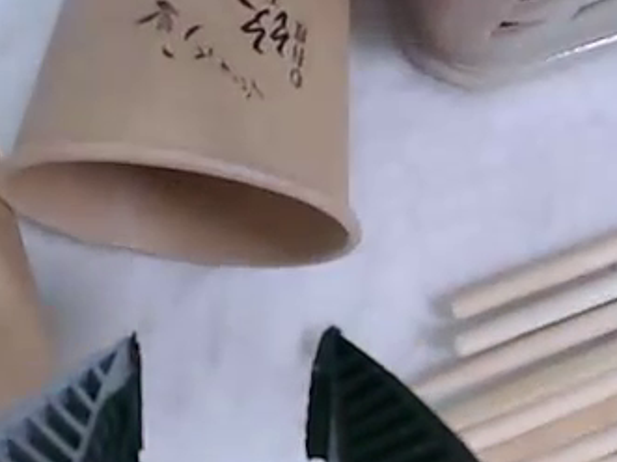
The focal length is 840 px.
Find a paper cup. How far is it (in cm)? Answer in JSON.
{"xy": [183, 136], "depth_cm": 13.6}
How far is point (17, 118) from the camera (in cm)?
21.5
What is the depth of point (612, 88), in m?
0.200
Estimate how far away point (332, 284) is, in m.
0.200
